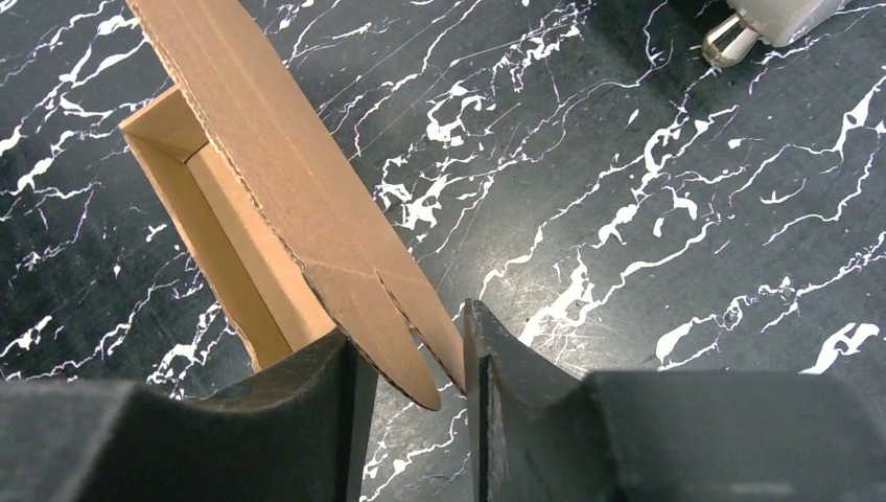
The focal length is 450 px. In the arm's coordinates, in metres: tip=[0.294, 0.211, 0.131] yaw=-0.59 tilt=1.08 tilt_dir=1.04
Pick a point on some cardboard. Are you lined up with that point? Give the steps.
Cardboard: at (250, 232)
Going straight down, the gripper lands at: (452, 326)
Gap right in the image ≈ -0.126 m
Gap up in the image ≈ 0.060 m
Image right, in the arm's axes = (cos(yaw), sin(yaw)) = (cos(-0.59), sin(-0.59)) = (0.831, -0.556)
Image up, in the arm's axes = (-sin(yaw), cos(yaw)) = (0.556, 0.831)
Move = gap right * image right + gap up * image up = -0.126 * (0.831, -0.556) + 0.060 * (0.556, 0.831) = (-0.071, 0.120) m
Goal = tip + move = (0.294, 0.211) + (-0.071, 0.120) = (0.223, 0.331) m
Distance to move = sqrt((-0.071)^2 + 0.120^2) = 0.139 m
Lined up (within 0.02 m)? 0.139 >= 0.02, so no
